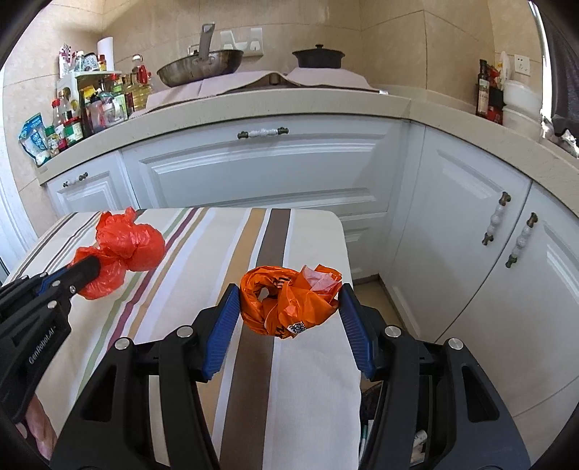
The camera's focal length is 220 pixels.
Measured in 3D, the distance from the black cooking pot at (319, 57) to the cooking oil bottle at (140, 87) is 26.3 inches.
